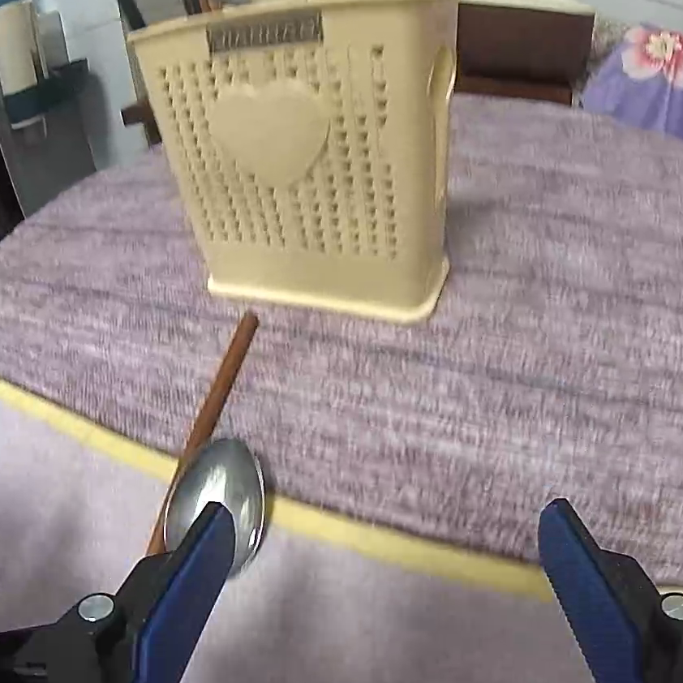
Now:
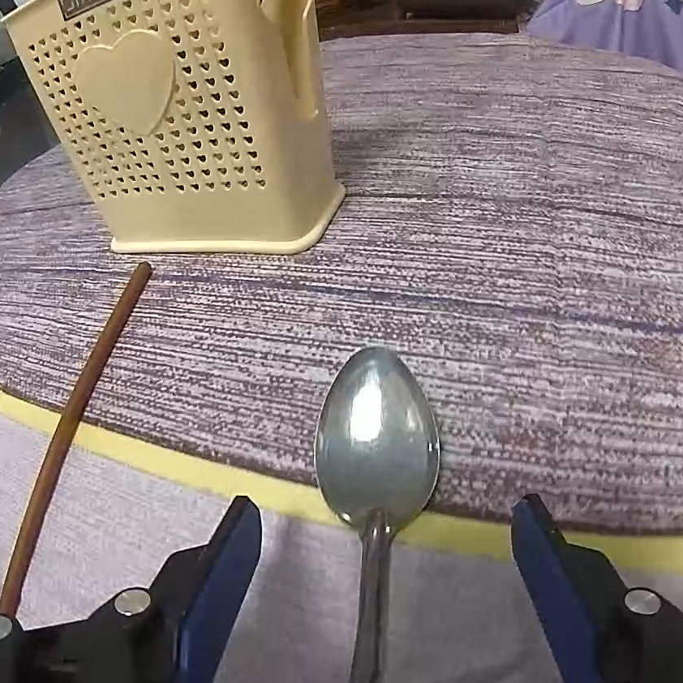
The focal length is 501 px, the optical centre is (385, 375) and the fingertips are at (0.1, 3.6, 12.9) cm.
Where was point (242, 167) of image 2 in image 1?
[376, 236]
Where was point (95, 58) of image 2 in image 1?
[238, 101]
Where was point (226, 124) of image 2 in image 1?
[371, 193]
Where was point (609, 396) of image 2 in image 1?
out of view
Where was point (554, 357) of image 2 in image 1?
[648, 443]
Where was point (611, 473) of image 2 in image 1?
out of view
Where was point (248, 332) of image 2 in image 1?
[376, 399]
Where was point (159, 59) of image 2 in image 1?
[313, 117]
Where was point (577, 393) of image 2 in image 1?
[667, 476]
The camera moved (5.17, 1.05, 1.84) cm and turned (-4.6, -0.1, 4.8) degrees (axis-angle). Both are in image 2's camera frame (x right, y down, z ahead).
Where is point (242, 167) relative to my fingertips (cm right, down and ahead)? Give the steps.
Same point in image 1: (376, 236)
Lens distortion: too large to triangulate
Depth ~ 19.7 cm
Right of the camera ~ -6.2 cm
Down from the camera ~ -9.0 cm
From the fingertips = (right, down, depth) - fingertips = (-6.2, -9.0, 19.7) - (0.1, 3.6, 12.9) = (-6.3, -12.6, 6.8) cm
Would the fingertips close on that exact spot? no
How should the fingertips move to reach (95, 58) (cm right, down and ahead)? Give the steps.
Same point in image 1: (238, 101)
Lens distortion: too large to triangulate
Depth ~ 15.3 cm
Right of the camera ~ -12.3 cm
Down from the camera ~ -13.4 cm
From the fingertips = (right, down, depth) - fingertips = (-12.3, -13.4, 15.3) - (0.1, 3.6, 12.9) = (-12.4, -17.0, 2.4) cm
Would the fingertips close on that exact spot? no
